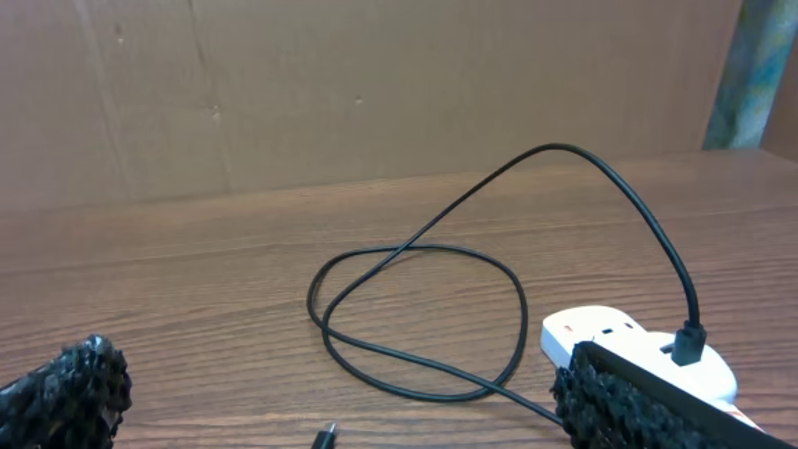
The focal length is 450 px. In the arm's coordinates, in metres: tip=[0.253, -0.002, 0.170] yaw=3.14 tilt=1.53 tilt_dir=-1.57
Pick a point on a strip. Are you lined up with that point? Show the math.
Strip: at (611, 336)
Where the gripper would land, going straight down: below the image
Error right in the image ≈ 0.162 m
Error up in the image ≈ 0.160 m
Image right, in the arm's axes = (cos(yaw), sin(yaw)) = (cos(3.14), sin(3.14)) = (-1.000, 0.002)
Image up, in the arm's axes = (-sin(yaw), cos(yaw)) = (-0.002, -1.000)
Move = error right * image right + error up * image up = 0.162 * (-1.000, 0.002) + 0.160 * (-0.002, -1.000) = (-0.162, -0.160) m
Goal = tip + move = (0.253, -0.002) + (-0.162, -0.160) = (0.091, -0.162) m
Length of the move = sqrt((-0.162)^2 + (-0.160)^2) = 0.228 m
Lined up (within 0.02 m)? 0.228 >= 0.02, so no
